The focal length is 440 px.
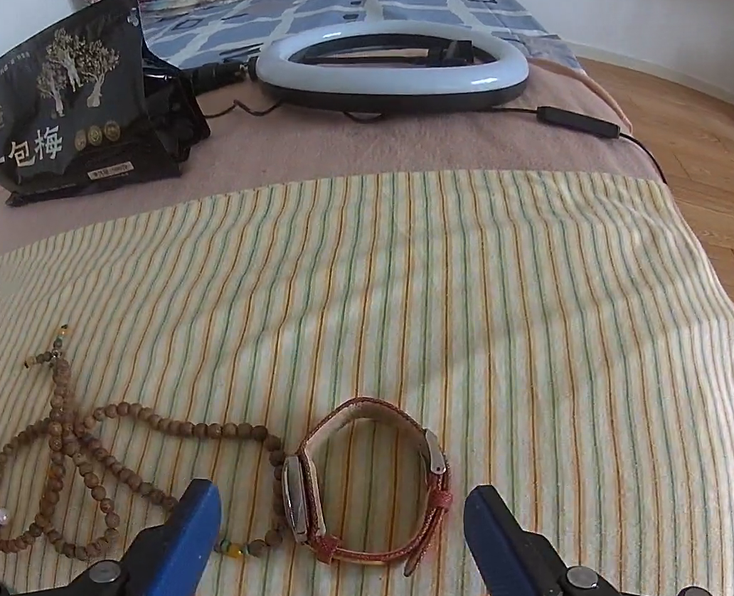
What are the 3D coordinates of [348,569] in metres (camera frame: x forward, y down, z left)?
(0.132, 0.094, 0.005)

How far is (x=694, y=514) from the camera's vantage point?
129mm

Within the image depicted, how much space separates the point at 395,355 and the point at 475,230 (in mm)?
86

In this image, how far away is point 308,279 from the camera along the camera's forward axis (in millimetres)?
213

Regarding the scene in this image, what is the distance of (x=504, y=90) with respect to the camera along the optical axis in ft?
1.03

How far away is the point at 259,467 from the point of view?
0.16 metres

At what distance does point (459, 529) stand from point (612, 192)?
0.735ft

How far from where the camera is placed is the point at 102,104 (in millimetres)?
261

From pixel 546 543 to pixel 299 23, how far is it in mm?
748

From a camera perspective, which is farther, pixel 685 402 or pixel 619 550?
pixel 685 402

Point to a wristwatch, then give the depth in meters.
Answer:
(369,489), 0.150 meters

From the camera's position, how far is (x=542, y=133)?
301 mm

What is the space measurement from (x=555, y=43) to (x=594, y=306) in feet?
1.58

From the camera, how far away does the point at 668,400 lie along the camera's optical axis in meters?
0.16

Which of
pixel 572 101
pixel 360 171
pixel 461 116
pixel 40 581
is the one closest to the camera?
pixel 40 581

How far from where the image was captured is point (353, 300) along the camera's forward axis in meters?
0.20

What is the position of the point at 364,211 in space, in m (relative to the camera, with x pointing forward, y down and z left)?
(0.243, -0.049, 0.001)

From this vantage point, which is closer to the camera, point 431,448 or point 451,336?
point 431,448
